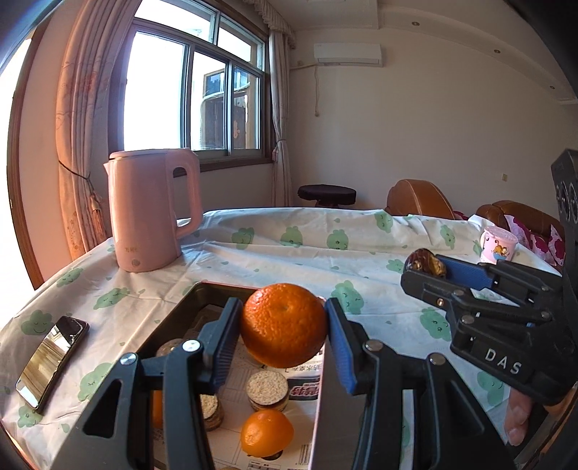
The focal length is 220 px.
> Give the depth of the open tin @ <188, 307> relative to the camera. Use feet.
~0.7ft
> I need the actual distance from pixel <322, 128> to the open tin @ <188, 307>, not the on-screen one. Use feet.
~8.4ft
> How far does the camera sit from pixel <441, 124>? Use feet.
~5.6ft
> which is nearer, pixel <348, 325> or pixel <322, 128>
pixel <348, 325>
